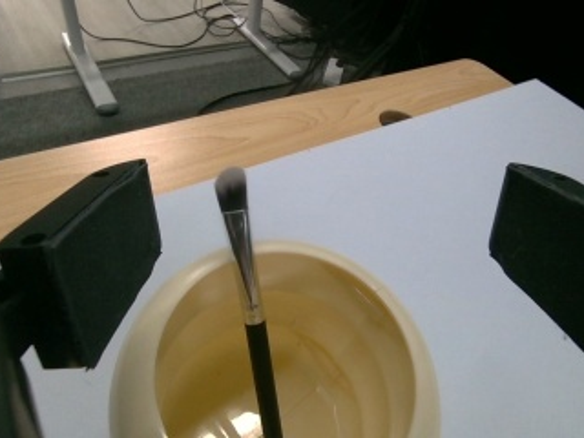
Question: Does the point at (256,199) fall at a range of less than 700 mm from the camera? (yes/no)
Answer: yes

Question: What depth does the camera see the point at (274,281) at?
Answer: 160 mm

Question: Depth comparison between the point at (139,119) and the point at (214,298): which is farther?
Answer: the point at (139,119)

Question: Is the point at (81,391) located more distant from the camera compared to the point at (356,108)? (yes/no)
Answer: no

